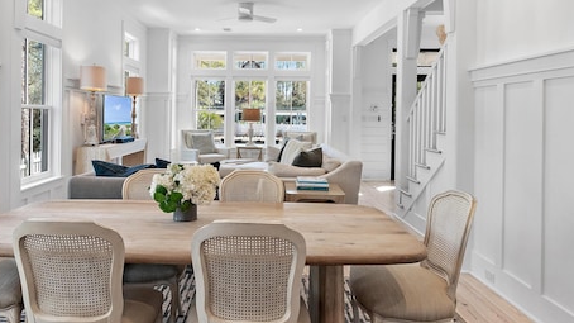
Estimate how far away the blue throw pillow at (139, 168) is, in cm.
387.9
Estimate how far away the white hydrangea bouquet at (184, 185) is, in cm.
217.6
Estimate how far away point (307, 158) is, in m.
5.105
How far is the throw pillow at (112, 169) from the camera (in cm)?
383.2
